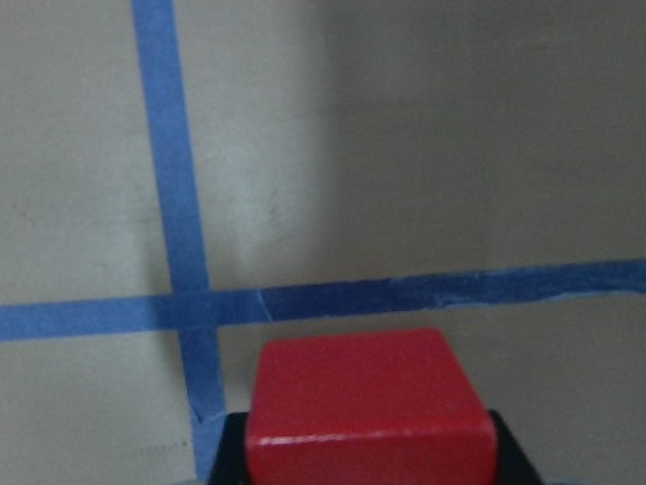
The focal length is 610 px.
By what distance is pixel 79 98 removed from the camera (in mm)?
151

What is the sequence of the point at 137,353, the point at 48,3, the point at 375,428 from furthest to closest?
the point at 137,353 > the point at 48,3 > the point at 375,428

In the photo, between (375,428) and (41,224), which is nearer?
(375,428)

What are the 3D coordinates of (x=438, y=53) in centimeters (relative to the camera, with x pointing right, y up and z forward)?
(2.9, 4.7, 15.1)

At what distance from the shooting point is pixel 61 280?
16.2 cm

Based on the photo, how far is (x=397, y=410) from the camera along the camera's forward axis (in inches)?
4.95

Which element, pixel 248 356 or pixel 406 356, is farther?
pixel 248 356

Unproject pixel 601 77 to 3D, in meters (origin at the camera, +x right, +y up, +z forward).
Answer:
(0.070, 0.042, 0.154)

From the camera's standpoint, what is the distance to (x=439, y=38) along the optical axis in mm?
150

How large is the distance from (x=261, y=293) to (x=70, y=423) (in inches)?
2.59

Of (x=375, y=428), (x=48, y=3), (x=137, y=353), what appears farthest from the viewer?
(x=137, y=353)

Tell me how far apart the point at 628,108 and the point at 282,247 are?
0.314 ft

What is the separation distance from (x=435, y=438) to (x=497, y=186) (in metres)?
0.07

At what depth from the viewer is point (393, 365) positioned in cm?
14.4

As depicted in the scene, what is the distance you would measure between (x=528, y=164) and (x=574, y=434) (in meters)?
0.08

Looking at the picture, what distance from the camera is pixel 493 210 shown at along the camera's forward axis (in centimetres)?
16.2

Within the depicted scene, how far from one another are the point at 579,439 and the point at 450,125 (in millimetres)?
99

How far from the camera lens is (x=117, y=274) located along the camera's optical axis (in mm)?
162

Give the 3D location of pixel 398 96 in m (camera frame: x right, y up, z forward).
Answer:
(0.019, 0.037, 0.153)

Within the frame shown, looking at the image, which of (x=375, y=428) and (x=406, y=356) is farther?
(x=406, y=356)

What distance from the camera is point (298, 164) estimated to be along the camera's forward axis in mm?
157

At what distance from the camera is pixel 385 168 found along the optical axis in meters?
0.16

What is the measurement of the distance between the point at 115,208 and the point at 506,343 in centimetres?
11.2
